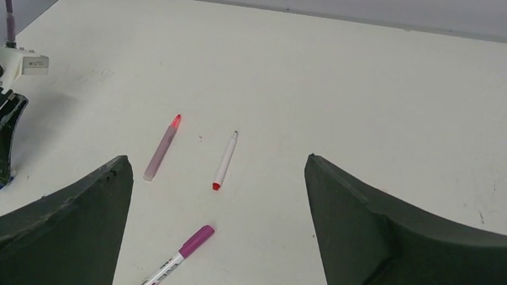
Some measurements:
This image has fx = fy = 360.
Q1. Along the approach vector, what's the offset from the TCP to the magenta cap at (205, 231)? Answer in cm. Tell me briefly.
A1. The magenta cap at (205, 231): 7.3 centimetres.

Q2. The white pen at (233, 140) left of the gripper? Yes or no?
A2. no

Q3. how far forward along the gripper's pointing direction is the white pen at (233, 140) relative to the finger tips
Answer in cm. Tell me briefly.
A3. 19.3 centimetres forward.

